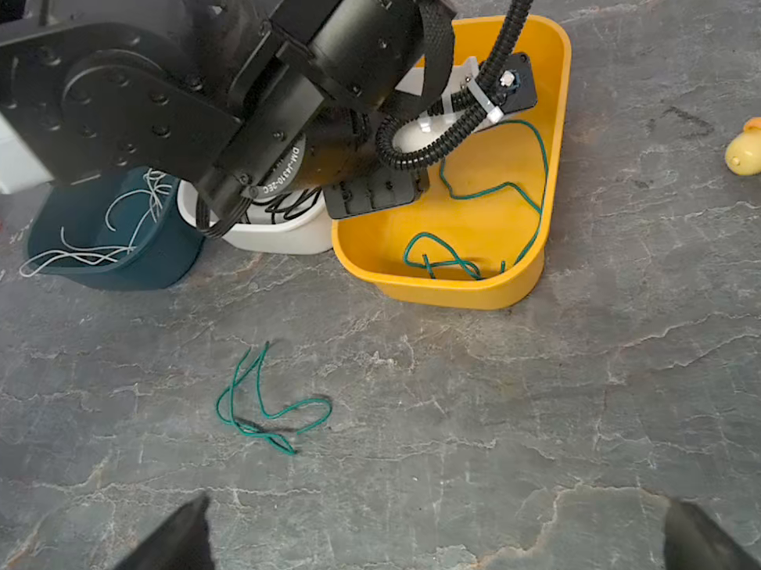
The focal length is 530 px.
Please report the distance between the fingertips and the yellow bin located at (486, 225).
1: 7.0 inches
2: 13.6 inches
=> 2
What is the forward (approach-axis) distance from the jaw tips to the pale yellow duck toy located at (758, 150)?
1: 84.0 inches
2: 43.0 inches
3: 22.0 inches
4: 11.3 inches
=> 4
Could you work out how far sideways the hand has to go to line up with the pale yellow duck toy?
1: left by 9.0 inches
2: right by 9.0 inches
=> 2
